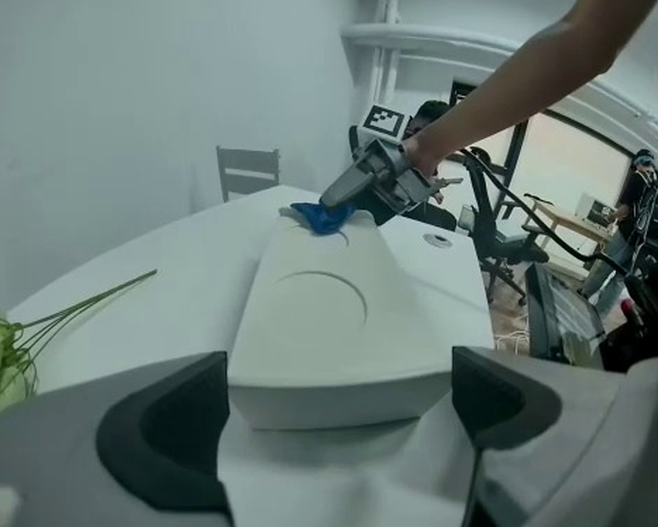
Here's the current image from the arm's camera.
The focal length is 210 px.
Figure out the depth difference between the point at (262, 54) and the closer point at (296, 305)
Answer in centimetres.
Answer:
80.9 centimetres
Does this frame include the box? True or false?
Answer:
true
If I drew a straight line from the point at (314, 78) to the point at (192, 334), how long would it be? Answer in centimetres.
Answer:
206.8 centimetres
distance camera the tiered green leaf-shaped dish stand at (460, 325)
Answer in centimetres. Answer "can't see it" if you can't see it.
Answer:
can't see it
